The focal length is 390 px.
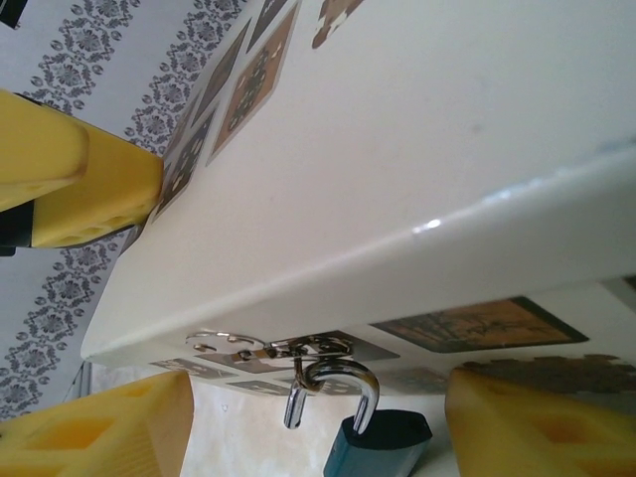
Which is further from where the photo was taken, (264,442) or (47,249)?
(47,249)

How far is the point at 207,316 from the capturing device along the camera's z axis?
0.07 meters

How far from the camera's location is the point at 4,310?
0.58 m

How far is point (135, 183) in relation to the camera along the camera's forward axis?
0.15 metres

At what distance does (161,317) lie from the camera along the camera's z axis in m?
0.09

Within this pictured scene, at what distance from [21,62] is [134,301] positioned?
625 mm

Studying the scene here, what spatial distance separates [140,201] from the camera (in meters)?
0.15

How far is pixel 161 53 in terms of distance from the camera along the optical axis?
0.63 m

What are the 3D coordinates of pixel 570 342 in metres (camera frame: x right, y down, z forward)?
(0.040, 0.016, 0.062)

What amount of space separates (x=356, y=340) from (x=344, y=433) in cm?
3.5

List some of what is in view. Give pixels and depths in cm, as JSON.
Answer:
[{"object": "cream box", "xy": [397, 149], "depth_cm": 4.2}, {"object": "silvery latch", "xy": [263, 348], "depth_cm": 8.3}, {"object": "padlock", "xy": [383, 442], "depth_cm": 10.0}]

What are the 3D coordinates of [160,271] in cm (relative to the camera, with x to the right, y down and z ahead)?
(-4.2, 0.8, 10.3)

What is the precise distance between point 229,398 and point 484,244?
214mm

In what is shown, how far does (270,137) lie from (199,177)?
4.4cm

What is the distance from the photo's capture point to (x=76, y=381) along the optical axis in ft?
2.07

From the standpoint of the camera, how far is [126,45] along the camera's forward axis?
1.972 feet

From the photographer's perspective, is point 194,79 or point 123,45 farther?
point 194,79

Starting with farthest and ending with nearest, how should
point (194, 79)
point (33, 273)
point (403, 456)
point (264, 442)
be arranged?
point (194, 79) > point (33, 273) > point (264, 442) > point (403, 456)
